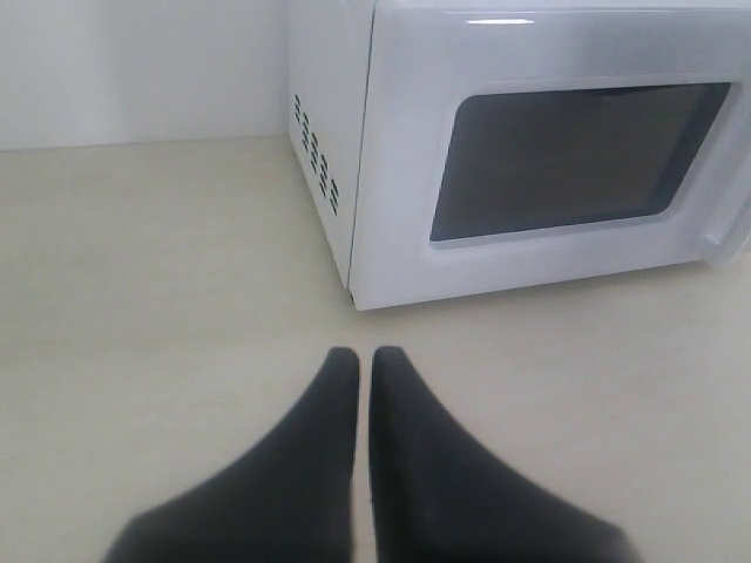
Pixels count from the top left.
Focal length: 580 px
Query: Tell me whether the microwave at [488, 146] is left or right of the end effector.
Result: Right, that's it.
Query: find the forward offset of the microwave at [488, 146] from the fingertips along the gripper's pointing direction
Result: About 29.1 cm along the axis.
